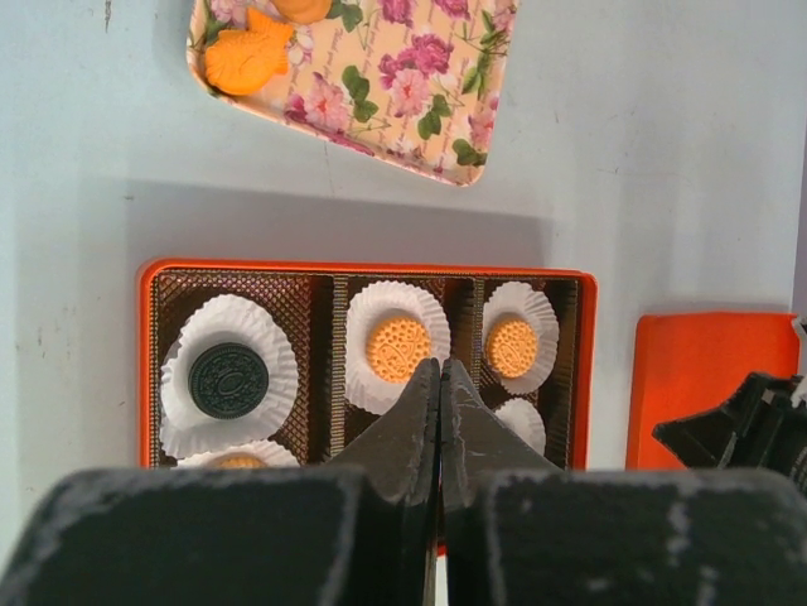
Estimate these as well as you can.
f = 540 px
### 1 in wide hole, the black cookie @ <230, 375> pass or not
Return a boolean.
false

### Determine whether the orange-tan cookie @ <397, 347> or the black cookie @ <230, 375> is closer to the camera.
black cookie

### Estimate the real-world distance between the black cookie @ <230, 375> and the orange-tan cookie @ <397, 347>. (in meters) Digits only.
0.12

